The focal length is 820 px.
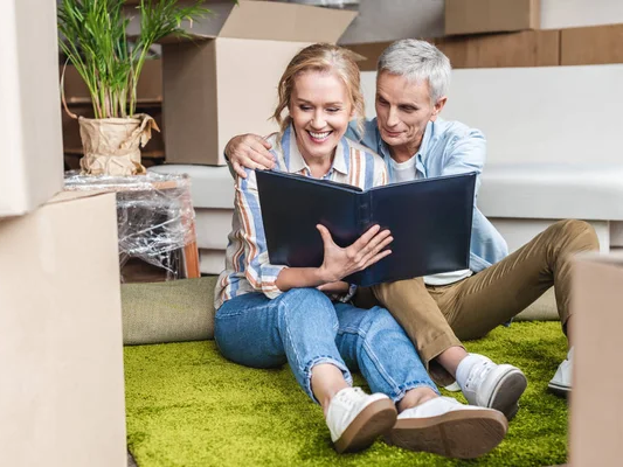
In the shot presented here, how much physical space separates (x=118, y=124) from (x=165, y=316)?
27.4 inches

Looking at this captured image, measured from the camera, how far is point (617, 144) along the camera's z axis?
2626 millimetres

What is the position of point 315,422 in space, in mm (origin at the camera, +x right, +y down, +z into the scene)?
(6, 312, 1360)

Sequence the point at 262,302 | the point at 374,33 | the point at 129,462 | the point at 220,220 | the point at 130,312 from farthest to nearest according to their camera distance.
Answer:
1. the point at 374,33
2. the point at 220,220
3. the point at 130,312
4. the point at 262,302
5. the point at 129,462

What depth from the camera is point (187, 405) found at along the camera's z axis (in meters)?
1.45

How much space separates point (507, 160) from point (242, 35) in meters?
0.96

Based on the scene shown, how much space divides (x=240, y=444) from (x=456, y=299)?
2.00 feet

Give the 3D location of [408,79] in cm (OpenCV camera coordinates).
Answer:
(20, -31, 166)

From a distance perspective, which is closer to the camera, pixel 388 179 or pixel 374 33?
pixel 388 179

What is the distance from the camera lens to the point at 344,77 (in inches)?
59.9

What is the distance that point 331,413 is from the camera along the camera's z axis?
1.20m

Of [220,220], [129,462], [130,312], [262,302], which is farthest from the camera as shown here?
[220,220]

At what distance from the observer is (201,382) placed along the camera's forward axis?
1.58 m

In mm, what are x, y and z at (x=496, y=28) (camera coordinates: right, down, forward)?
(663, -737, 2951)

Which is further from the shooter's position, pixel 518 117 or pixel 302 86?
pixel 518 117

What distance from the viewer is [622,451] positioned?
1.98ft

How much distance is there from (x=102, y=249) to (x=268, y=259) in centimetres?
48

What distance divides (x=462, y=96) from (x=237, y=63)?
0.77 metres

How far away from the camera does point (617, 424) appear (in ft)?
1.99

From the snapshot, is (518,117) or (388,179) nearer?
(388,179)

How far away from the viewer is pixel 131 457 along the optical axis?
1.27 metres

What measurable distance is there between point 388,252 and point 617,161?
1520 millimetres

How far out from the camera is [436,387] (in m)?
1.40
